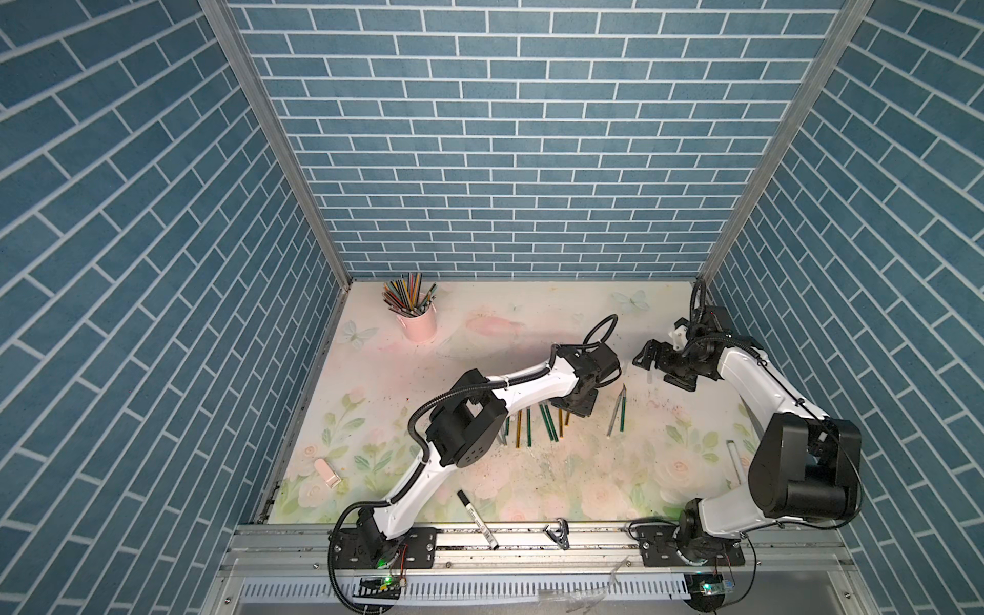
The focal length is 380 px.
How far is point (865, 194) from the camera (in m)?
0.705
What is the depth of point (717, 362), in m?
0.635
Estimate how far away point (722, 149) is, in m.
0.944
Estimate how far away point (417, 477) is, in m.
0.599
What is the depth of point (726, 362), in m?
0.615
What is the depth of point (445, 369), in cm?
102.8
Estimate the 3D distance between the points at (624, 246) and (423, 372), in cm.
71.0
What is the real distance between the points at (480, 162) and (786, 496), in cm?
88.6
